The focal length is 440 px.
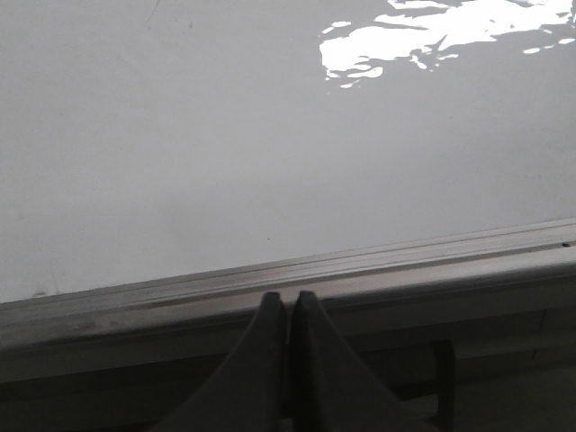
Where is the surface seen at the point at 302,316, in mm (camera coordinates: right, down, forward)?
(3, 26, 98)

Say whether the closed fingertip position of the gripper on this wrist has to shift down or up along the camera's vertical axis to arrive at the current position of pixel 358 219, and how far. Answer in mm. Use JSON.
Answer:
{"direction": "up", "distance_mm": 24}

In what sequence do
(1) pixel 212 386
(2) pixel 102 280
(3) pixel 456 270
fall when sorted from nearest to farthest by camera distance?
1. (1) pixel 212 386
2. (3) pixel 456 270
3. (2) pixel 102 280

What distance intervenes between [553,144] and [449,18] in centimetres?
6.7

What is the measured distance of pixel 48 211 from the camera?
0.197 metres

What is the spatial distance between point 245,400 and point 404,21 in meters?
0.171

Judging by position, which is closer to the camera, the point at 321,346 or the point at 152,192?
the point at 321,346

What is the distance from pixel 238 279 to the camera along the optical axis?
0.608ft

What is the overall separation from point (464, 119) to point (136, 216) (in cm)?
14.4

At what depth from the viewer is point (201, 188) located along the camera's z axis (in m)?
0.191

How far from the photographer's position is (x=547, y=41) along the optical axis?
0.183 metres

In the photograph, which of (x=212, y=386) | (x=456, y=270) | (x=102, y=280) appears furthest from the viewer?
(x=102, y=280)

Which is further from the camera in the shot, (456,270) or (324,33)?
(324,33)

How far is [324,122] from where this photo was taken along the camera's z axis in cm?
18.9

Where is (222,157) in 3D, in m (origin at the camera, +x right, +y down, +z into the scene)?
(-0.028, -0.018, 0.192)

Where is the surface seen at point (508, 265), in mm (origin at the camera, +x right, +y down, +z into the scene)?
(83, 26, 169)

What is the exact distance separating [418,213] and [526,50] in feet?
0.264

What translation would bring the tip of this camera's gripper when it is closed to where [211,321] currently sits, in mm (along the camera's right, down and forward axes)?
(-30, 15, 57)

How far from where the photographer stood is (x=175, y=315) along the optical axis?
17.9cm

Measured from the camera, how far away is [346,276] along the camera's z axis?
0.172 metres

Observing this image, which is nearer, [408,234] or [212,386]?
[212,386]

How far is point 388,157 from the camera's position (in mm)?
184

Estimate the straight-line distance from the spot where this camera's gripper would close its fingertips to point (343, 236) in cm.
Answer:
7.2

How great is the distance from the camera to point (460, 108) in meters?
0.184

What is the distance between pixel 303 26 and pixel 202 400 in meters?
0.167

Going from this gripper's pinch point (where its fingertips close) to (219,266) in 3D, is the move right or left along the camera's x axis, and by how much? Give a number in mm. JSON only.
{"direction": "left", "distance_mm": 29}

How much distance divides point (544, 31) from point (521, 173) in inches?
2.36
